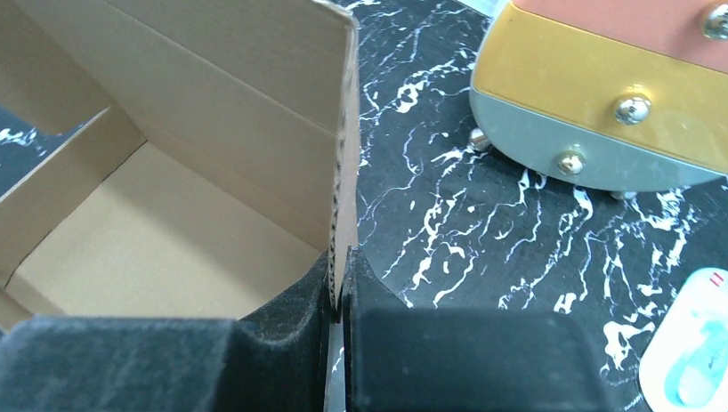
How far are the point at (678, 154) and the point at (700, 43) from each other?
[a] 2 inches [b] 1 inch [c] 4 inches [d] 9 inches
[c] 4 inches
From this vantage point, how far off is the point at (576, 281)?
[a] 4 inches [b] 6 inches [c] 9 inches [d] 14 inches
[d] 14 inches
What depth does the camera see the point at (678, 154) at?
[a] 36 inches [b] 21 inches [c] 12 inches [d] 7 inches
[c] 12 inches
